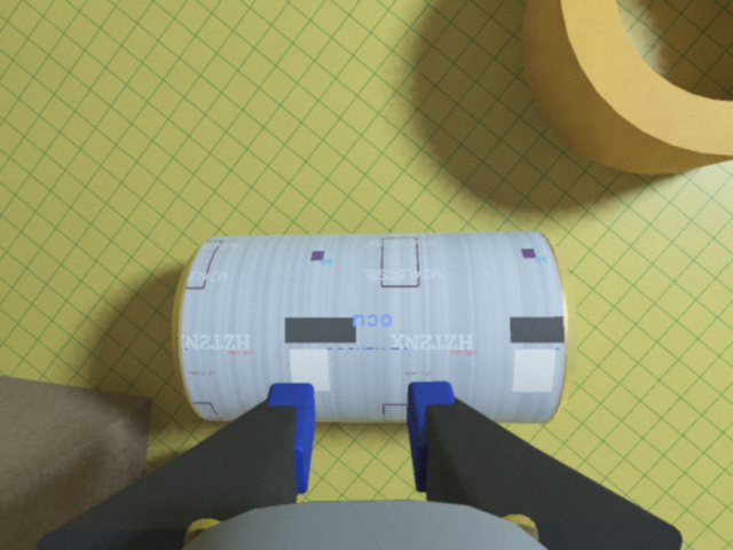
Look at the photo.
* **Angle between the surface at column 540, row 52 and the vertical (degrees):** 0
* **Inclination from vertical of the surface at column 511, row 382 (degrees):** 72
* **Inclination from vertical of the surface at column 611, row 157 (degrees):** 0
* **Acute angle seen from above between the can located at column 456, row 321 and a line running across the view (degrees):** 1
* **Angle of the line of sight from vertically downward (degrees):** 6
